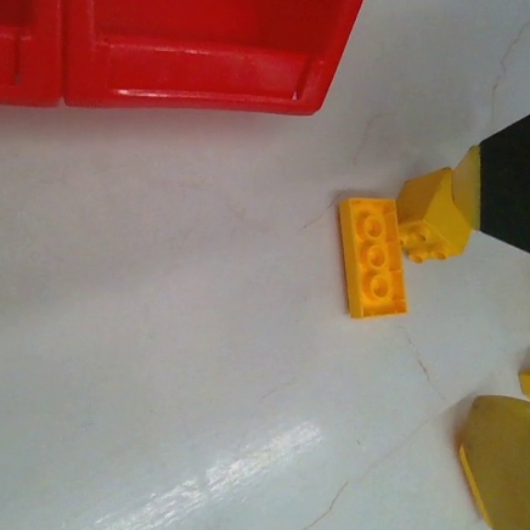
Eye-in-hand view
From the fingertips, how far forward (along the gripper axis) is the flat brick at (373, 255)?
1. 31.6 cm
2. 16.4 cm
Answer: 2
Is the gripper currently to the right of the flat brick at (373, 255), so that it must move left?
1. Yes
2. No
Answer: 2
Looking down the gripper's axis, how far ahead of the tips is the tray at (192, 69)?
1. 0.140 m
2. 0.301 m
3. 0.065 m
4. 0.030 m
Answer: 1
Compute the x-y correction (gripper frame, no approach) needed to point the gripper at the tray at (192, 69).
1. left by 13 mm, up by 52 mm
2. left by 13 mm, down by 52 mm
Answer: 1
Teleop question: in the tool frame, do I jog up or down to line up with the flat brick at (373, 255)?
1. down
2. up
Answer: 1
